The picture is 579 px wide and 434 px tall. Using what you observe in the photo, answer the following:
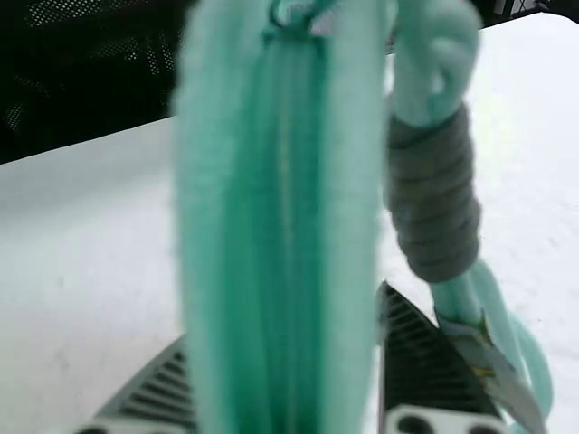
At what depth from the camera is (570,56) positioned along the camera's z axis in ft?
1.729

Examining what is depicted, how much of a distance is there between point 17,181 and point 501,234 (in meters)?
0.489

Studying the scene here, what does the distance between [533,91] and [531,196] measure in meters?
0.186

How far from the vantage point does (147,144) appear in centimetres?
47.0

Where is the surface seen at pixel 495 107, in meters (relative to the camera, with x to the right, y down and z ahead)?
(0.233, -0.130, 0.468)

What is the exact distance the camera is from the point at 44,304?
0.335m

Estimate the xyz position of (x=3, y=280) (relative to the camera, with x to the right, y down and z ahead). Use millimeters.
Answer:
(-251, 52, 357)

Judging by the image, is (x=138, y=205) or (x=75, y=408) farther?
(x=138, y=205)

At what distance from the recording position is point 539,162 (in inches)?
15.57

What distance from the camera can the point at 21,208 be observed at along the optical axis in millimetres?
421

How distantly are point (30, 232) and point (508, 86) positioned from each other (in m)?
0.550

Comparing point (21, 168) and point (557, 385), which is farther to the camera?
point (21, 168)

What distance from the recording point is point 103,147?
1.553ft

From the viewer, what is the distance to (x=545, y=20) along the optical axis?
60.8cm

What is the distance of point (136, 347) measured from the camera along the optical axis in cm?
29.3

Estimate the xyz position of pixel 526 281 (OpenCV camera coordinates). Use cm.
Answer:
(17.6, 4.5, 30.6)

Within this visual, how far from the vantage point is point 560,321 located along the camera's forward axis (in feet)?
0.927

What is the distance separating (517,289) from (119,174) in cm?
38.9

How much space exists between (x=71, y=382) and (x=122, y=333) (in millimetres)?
45

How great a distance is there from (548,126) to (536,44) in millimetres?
196

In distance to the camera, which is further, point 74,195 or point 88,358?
point 74,195
